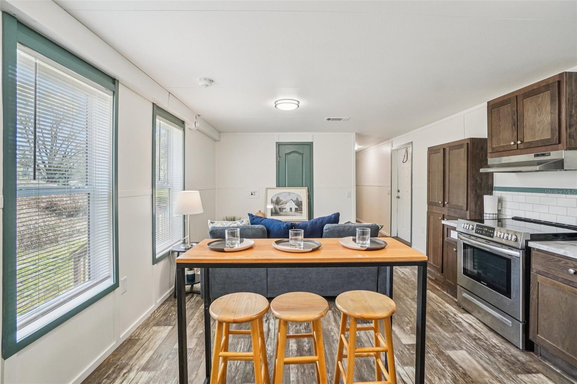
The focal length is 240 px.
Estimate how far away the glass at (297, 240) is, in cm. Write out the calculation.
Edge pixels: (296, 228), (296, 248)
Physical span ≈ 11.1 cm
Span in the image = 248 − 228 = 20 px
Distance = focal length × physical span / span in the image = 240 × 11.1 / 20 = 133.2 cm
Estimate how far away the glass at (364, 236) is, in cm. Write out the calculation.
Edge pixels: (363, 227), (363, 248)
Physical span ≈ 11.9 cm
Span in the image = 248 − 227 = 21 px
Distance = focal length × physical span / span in the image = 240 × 11.9 / 21 = 136.0 cm
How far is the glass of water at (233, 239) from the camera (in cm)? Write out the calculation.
Edge pixels: (232, 228), (232, 248)
Physical span ≈ 11.6 cm
Span in the image = 248 − 228 = 20 px
Distance = focal length × physical span / span in the image = 240 × 11.6 / 20 = 139.2 cm
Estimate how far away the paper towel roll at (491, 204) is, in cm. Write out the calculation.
Edge pixels: (490, 195), (490, 214)
Physical span ≈ 21.7 cm
Span in the image = 214 − 195 = 19 px
Distance = focal length × physical span / span in the image = 240 × 21.7 / 19 = 274.1 cm
